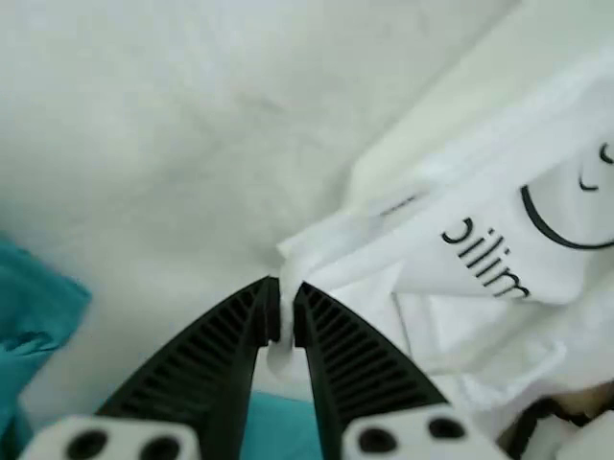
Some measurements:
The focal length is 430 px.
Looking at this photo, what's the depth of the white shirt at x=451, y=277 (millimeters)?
184 millimeters
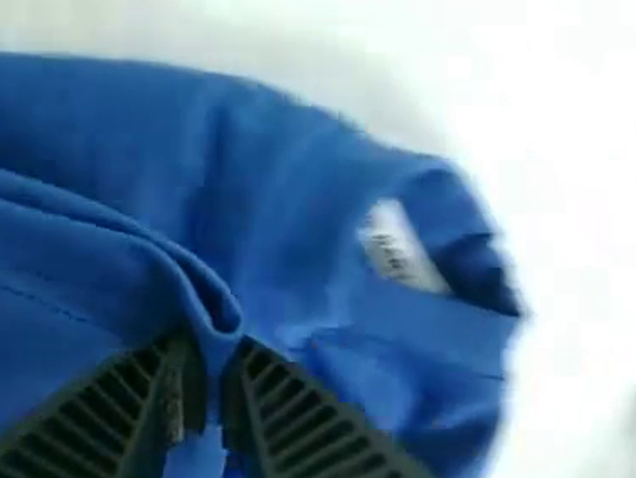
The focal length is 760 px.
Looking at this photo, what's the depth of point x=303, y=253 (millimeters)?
144 millimeters
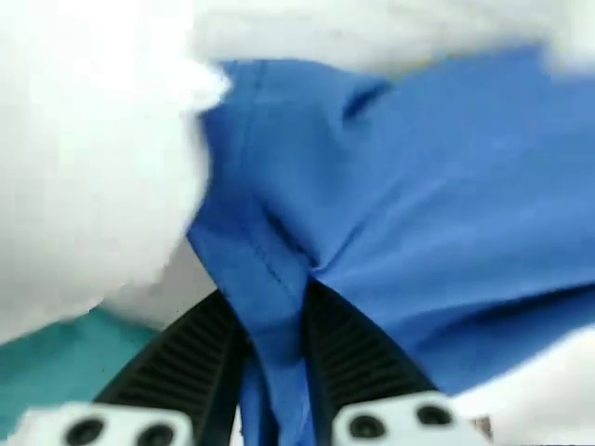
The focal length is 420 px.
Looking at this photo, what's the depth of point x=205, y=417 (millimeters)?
78 millimeters
